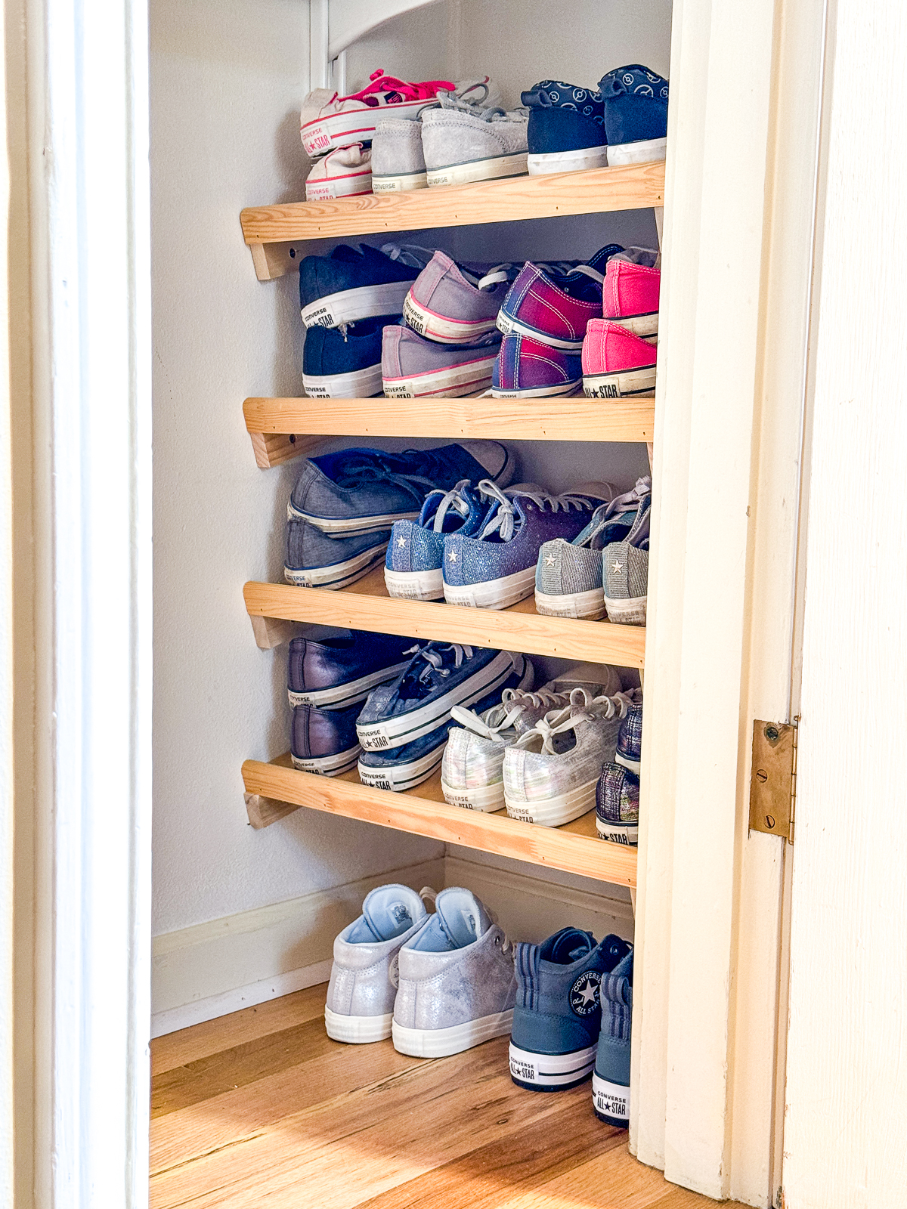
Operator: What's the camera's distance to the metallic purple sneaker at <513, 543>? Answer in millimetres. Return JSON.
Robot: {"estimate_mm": 1610}
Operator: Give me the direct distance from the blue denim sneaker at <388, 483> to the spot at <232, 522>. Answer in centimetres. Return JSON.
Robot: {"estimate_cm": 15.2}
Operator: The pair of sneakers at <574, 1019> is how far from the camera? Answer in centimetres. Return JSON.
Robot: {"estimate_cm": 158.2}
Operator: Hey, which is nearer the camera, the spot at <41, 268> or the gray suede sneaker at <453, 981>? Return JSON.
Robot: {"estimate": "spot at <41, 268>"}
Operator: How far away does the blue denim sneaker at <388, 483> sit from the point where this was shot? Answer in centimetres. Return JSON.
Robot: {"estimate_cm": 174.6}
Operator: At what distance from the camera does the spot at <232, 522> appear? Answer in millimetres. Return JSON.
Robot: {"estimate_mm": 1737}
